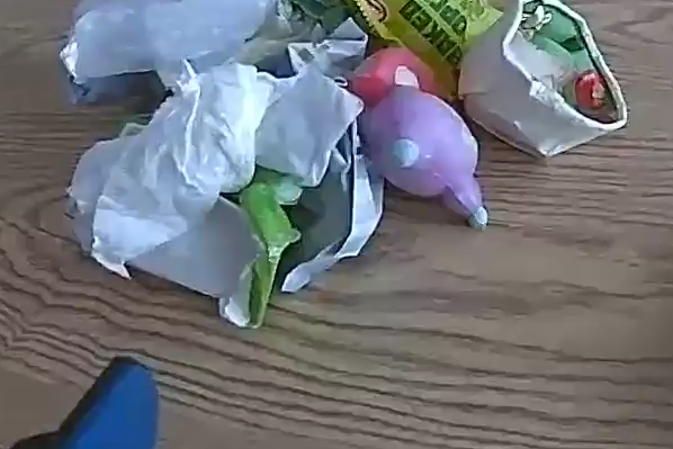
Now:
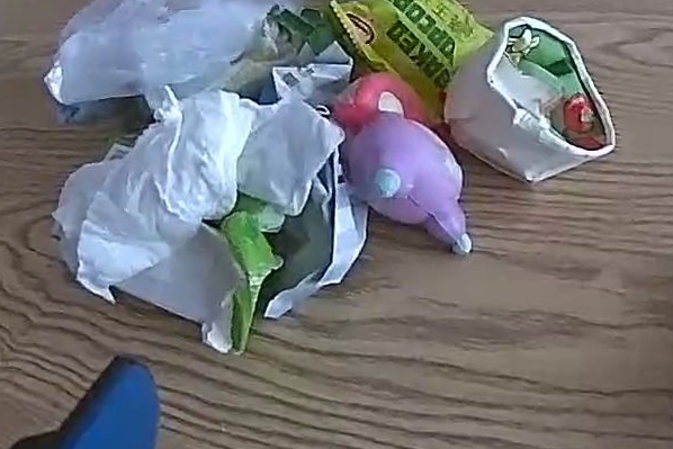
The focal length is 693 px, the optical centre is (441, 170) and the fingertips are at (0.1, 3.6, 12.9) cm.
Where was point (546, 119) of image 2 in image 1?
[559, 94]
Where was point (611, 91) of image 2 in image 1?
[621, 68]
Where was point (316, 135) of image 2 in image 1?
[335, 106]
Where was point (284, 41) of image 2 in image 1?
[297, 19]
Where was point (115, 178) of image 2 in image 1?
[131, 152]
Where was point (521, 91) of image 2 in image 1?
[535, 66]
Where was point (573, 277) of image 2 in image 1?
[588, 248]
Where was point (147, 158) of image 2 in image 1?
[165, 130]
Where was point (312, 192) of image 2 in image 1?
[330, 163]
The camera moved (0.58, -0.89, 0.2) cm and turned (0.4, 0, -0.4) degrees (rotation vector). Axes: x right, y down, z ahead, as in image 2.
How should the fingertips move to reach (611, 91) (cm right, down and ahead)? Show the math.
Same point in image 1: (621, 68)
Lens distortion: small
Corrected for the turn = (621, 68) rotated by (-0.4, 0, 0.4) degrees = (622, 74)
Parallax in y = 74 − 91 = -17 px
Pixels from centre = 74 − 170 = -96 px
Depth = (focal length × move down − pixels from centre × move ahead) / parallax = (693 × (-0.89) − (-96) × 0.2) / (-17) = (-616.77 − (-19.2)) / (-17) = -597.57 / (-17) = 35.2 cm
Right of the camera ≈ 8.9 cm
Down from the camera ≈ -4.1 cm
Offset = (right, down, depth) − fingertips = (8.9, -4.1, 35.2) − (0.1, 3.6, 12.9) = (8.8, -7.7, 22.3) cm
Between the fingers? no
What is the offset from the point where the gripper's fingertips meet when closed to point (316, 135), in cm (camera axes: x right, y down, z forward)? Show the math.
Same point in image 1: (335, 106)
Lens distortion: small
Corrected for the turn = (335, 106) rotated by (-0.4, 0, 0.4) degrees = (335, 110)
Parallax in y = 110 − 135 = -25 px
Pixels from centre = 110 − 170 = -60 px
Depth = (focal length × move down − pixels from centre × move ahead) / parallax = (693 × (-0.89) − (-60) × 0.2) / (-25) = (-616.77 − (-12)) / (-25) = -604.77 / (-25) = 24.2 cm
Right of the camera = (x − centre x) × depth / focal length = (316 − 441) × 24.2 / 693 = -4.4 cm
Down from the camera = (y − centre y) × depth / focal length = (135 − 170) × 24.2 / 693 = -1.2 cm
Offset = (right, down, depth) − fingertips = (-4.4, -1.2, 24.2) − (0.1, 3.6, 12.9) = (-4.5, -4.8, 11.3) cm
Between the fingers? no
